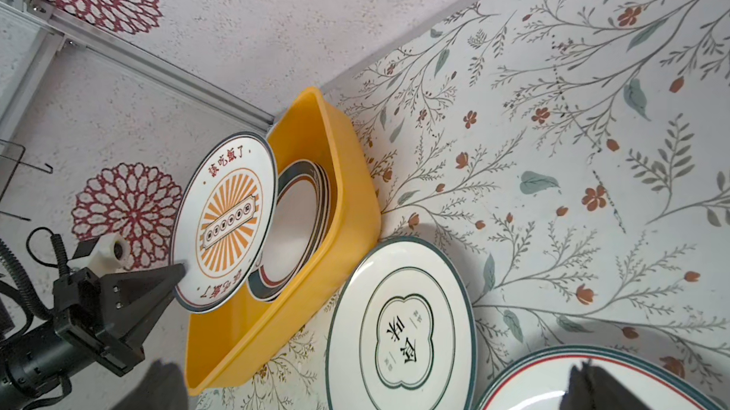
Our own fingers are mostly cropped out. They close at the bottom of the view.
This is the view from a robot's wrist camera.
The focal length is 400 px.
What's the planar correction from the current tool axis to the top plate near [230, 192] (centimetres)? Left 16.3 centimetres, then down 13.7 centimetres
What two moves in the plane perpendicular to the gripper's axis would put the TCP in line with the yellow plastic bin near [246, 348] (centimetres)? Left 14.8 centimetres, then down 28.3 centimetres
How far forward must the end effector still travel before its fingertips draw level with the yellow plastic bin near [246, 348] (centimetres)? Around 24.6 centimetres
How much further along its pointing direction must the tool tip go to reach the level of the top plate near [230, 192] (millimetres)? Around 316 millimetres
